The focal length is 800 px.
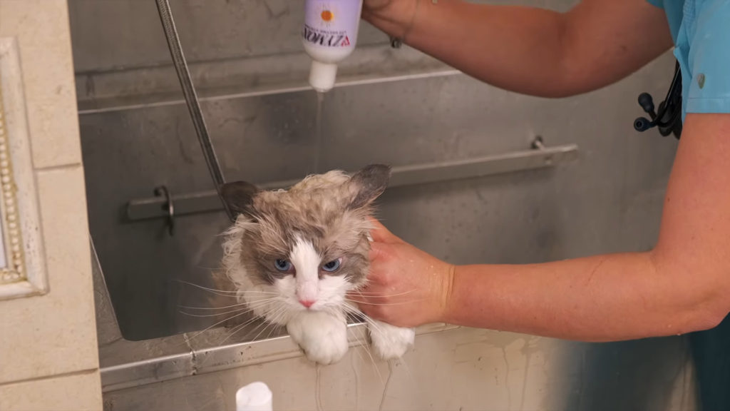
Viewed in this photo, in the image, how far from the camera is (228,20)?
1720 mm

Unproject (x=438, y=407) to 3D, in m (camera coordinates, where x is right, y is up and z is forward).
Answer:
(0.10, -0.29, 1.14)

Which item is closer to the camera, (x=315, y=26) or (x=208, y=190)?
(x=315, y=26)

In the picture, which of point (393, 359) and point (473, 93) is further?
point (473, 93)

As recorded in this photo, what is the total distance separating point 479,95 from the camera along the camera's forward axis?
6.13ft

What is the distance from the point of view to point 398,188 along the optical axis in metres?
1.86

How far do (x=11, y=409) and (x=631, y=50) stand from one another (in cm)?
108

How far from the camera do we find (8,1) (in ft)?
2.14

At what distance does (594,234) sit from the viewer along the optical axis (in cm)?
202

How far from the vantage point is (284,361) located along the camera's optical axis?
1031 millimetres

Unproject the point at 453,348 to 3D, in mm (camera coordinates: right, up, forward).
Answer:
(121, -195, 1094)

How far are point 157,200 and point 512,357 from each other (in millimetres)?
879

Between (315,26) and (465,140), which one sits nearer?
(315,26)

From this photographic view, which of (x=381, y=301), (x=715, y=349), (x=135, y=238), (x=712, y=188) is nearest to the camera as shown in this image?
(x=712, y=188)

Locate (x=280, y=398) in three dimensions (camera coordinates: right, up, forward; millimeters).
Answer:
(-111, -253, 1050)

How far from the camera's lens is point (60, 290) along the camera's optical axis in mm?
769

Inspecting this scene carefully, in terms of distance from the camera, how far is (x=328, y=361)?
1021mm

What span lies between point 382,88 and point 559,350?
2.77 feet

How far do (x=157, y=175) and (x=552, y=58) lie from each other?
0.84 meters

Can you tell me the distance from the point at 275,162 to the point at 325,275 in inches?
31.5

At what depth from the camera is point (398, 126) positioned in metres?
1.85

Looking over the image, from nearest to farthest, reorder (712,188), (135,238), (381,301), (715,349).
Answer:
(712,188), (381,301), (715,349), (135,238)

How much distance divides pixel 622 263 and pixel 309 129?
0.96 meters
